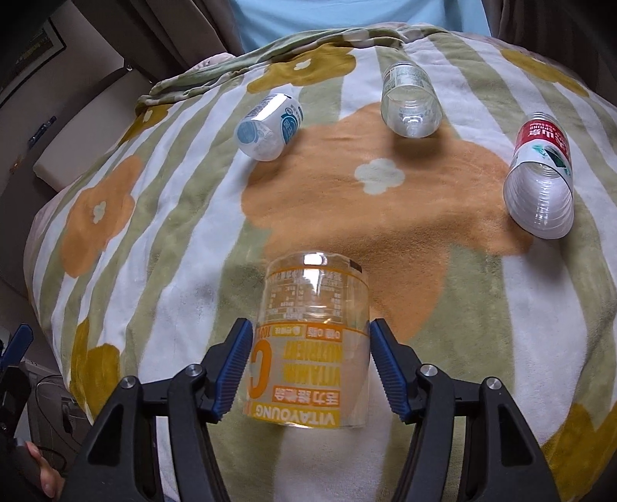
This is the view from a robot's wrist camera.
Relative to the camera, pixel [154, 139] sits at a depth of 42.0 cm.
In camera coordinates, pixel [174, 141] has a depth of 39.3 cm.
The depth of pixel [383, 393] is 11.6 cm.
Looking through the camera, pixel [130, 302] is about 22.8 cm away.
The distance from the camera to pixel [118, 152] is 46.5 cm.
